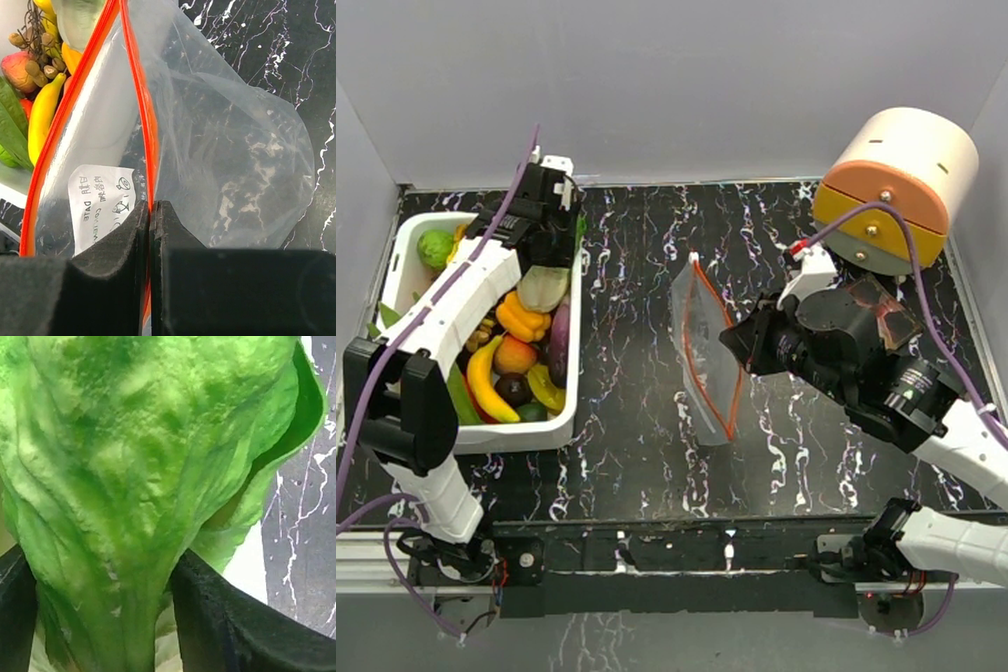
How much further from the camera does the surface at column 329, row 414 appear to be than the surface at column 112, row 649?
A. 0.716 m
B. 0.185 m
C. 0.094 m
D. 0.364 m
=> B
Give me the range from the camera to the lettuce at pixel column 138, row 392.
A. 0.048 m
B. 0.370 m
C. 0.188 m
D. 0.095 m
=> D
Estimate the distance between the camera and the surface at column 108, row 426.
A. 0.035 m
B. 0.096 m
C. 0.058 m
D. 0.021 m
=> B
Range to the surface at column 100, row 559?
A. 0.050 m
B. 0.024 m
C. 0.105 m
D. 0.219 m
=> C
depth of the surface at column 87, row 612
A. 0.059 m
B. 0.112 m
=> B
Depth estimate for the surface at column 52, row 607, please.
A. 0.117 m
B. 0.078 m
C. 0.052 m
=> A
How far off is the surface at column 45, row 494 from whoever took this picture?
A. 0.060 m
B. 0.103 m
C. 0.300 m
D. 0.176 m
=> B
